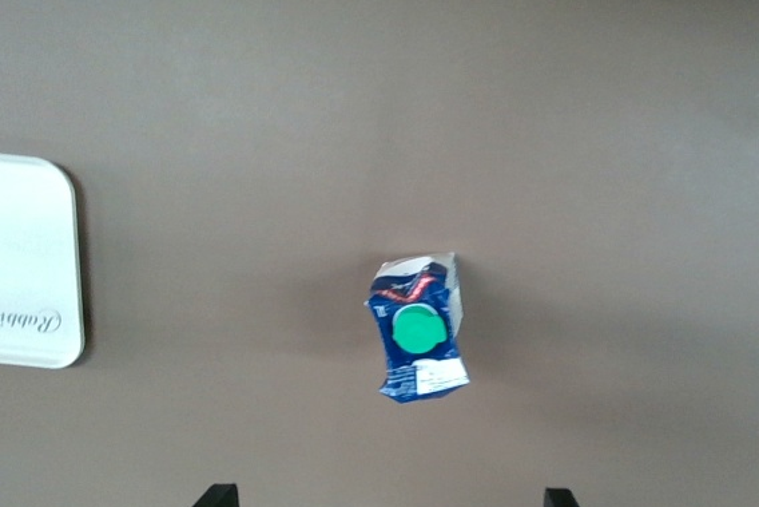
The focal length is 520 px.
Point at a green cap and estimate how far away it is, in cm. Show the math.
Position in the image: (417, 324)
Endpoints: (403, 307), (431, 350)
Size in pixels = √((431 - 403)² + (350 - 307)²) = 51 px
Real size ≈ 3.4 cm
Depth = focal length · real size / size in pixels = 520 · 3.4 / 51 = 34.7 cm
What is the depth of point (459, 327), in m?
0.549
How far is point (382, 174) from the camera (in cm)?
51.3
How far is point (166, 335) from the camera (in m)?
0.559
